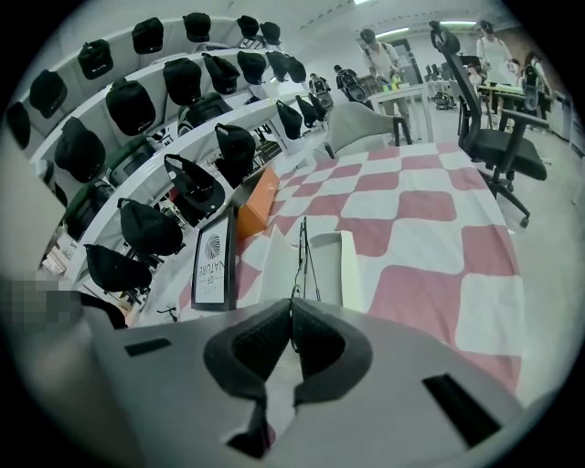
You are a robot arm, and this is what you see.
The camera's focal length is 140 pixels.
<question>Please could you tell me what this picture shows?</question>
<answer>It shows a wide-angle view from a gripper over a table with a red and white checked cloth, with rows of black caps on the left and people and chairs in the background.</answer>
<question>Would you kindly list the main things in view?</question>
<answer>Black caps, white shelves, checked tablecloth, framed sign, open box, chairs, people, gripper</answer>
<question>how far apart the case at pixel 335,266 and the point at 366,160
I need it in centimeters. No need to be exact.</question>
<answer>About 29cm.</answer>
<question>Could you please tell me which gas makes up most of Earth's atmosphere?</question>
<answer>Nitrogen</answer>
<question>Which is the closer of the two, the point at 372,269 or the point at 394,190?</question>
<answer>The point at 372,269.</answer>
<question>Find the distance between the case at pixel 335,266 and the camera. I need it in centimeters. No need to be exact.</question>
<answer>About 16cm.</answer>
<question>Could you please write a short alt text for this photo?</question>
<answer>A gripper faces a table with a checked cloth beside a curved rack of black caps.</answer>
